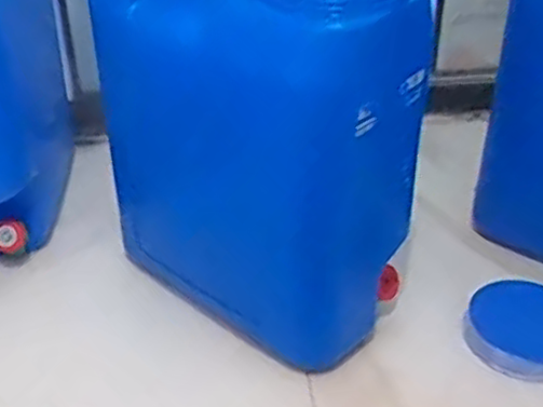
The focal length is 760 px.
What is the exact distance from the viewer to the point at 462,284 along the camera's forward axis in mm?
859

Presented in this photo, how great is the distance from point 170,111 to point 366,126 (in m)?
0.203

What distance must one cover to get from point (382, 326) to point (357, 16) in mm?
377

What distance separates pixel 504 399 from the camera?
0.797m

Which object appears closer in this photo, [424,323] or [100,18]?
[100,18]

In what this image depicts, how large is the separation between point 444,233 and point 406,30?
1.108 ft

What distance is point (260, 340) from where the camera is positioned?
789mm

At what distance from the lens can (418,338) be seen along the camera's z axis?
844 millimetres

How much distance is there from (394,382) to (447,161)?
1.488ft

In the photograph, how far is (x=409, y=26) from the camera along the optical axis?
0.595 metres

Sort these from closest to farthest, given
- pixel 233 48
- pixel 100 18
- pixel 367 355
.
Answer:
pixel 233 48, pixel 100 18, pixel 367 355

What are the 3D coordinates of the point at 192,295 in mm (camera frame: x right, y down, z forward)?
(-86, 100, 825)

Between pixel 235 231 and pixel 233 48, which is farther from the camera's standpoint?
pixel 235 231

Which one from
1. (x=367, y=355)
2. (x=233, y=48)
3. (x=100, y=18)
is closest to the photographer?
(x=233, y=48)

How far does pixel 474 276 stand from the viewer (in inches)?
34.10

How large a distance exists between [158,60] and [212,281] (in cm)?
23.8

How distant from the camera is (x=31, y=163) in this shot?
849mm

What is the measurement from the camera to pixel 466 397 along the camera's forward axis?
31.56 inches

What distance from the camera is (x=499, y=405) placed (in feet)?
2.611

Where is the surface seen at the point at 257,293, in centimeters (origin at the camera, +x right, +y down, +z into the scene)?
(-1.5, 9.0, 76.6)

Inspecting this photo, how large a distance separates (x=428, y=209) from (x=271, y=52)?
34.1 centimetres

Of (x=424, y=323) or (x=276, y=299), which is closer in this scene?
(x=276, y=299)

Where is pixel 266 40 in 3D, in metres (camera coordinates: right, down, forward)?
(-0.005, -0.137, 0.640)
